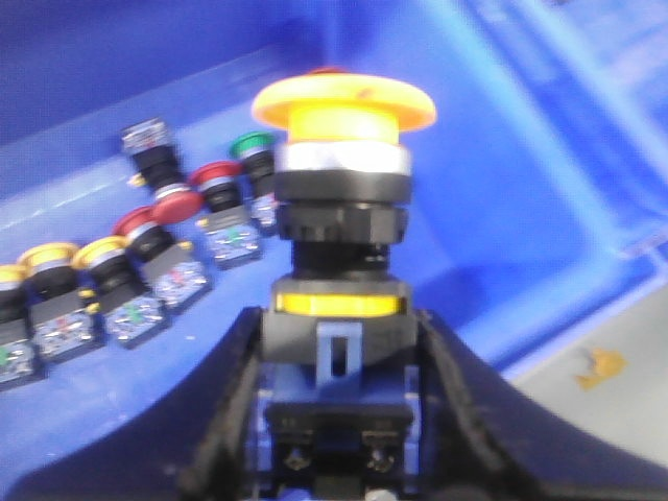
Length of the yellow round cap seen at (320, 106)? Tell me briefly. About 1.3 inches.
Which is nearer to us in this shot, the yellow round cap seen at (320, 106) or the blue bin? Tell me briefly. The yellow round cap.
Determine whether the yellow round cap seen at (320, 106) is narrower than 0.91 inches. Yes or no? Yes.
